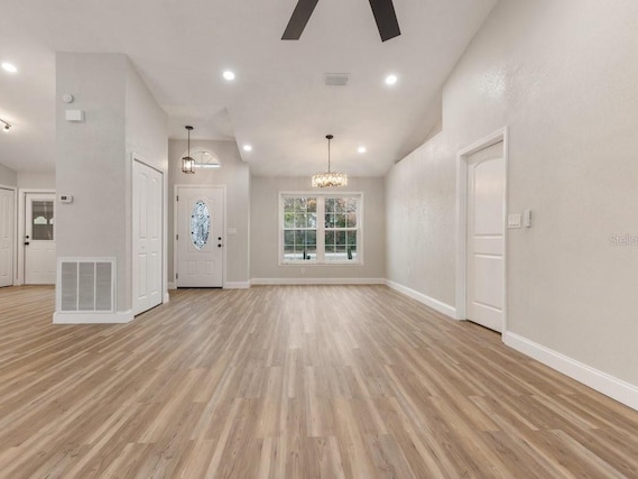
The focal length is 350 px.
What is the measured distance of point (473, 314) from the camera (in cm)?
444

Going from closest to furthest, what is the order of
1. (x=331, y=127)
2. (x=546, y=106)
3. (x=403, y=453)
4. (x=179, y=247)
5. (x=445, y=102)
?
1. (x=403, y=453)
2. (x=546, y=106)
3. (x=445, y=102)
4. (x=331, y=127)
5. (x=179, y=247)

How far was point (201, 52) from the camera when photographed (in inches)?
176

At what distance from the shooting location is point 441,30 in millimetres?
4292

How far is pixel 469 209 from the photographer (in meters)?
4.54

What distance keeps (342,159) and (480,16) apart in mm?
3991

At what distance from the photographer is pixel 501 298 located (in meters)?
3.86

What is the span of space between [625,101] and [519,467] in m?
2.33

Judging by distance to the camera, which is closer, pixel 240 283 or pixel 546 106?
pixel 546 106

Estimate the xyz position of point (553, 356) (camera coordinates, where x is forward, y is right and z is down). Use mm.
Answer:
(2910, 1896, 946)

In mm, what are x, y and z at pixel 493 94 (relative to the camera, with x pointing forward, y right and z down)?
(3857, 1886, -1564)

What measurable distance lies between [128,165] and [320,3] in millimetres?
3037

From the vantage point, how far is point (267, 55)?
4.60 meters

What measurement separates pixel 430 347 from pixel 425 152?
350 centimetres

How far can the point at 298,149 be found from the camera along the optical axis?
7.22 m

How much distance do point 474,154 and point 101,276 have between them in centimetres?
491

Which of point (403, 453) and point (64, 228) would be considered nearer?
point (403, 453)

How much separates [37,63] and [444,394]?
6.13 metres

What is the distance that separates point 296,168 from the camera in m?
8.12

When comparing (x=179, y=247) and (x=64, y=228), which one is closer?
(x=64, y=228)

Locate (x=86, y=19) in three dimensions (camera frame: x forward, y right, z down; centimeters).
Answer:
(386, -262, -248)

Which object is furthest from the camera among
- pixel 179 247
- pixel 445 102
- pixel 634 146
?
pixel 179 247

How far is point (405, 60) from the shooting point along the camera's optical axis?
4742mm
